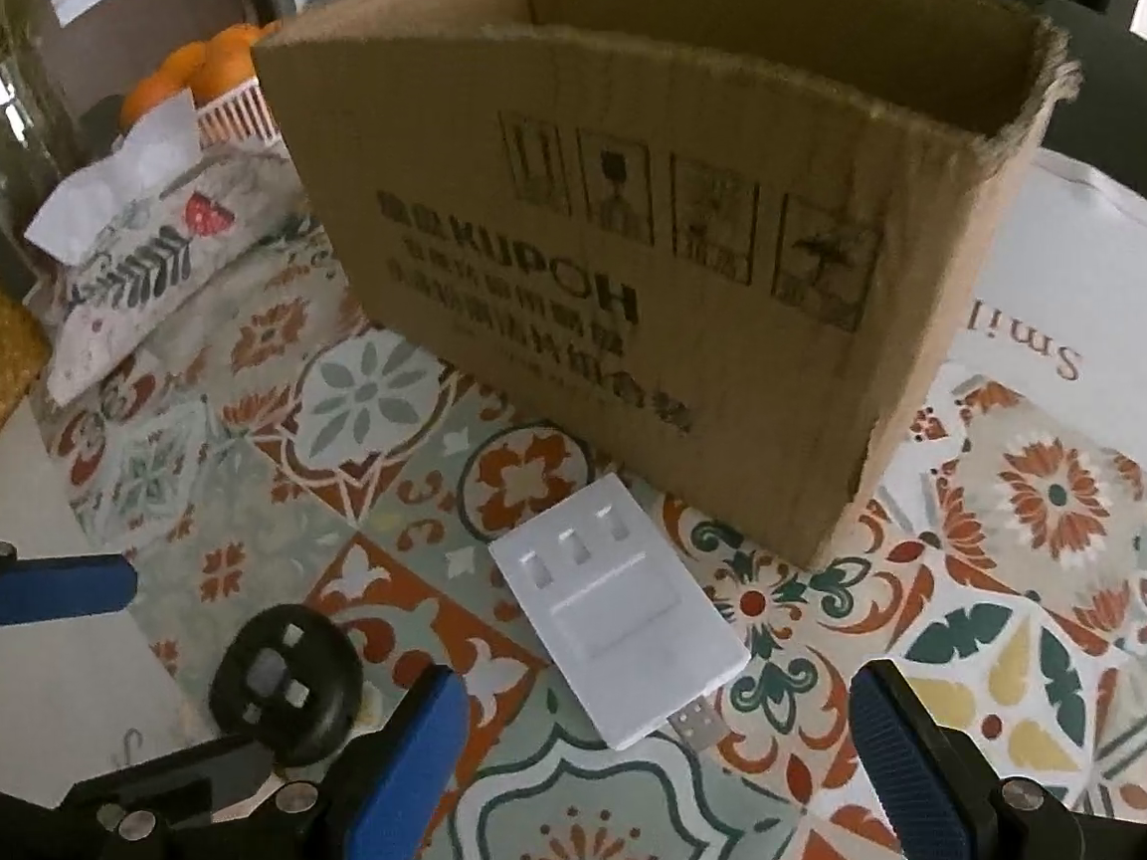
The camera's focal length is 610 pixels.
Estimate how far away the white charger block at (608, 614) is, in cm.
17.9
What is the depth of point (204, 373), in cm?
26.1
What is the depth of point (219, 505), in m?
0.221
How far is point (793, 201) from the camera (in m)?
0.086
